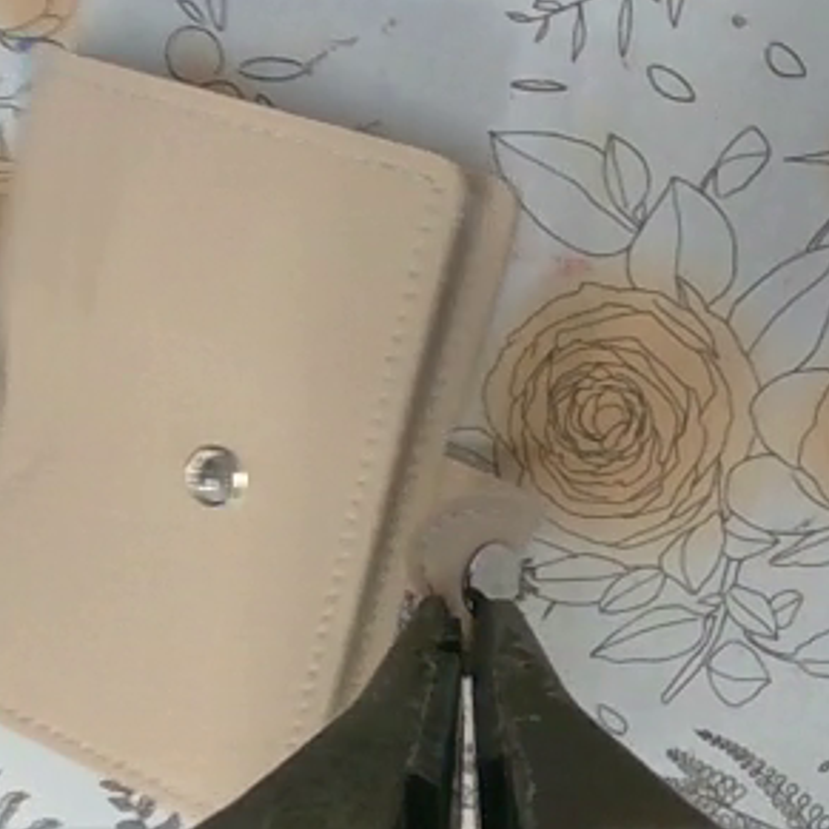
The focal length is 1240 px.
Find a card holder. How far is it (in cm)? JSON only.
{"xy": [249, 263], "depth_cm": 16.8}
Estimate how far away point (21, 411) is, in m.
0.19
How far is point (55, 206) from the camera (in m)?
0.18
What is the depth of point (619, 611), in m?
0.18
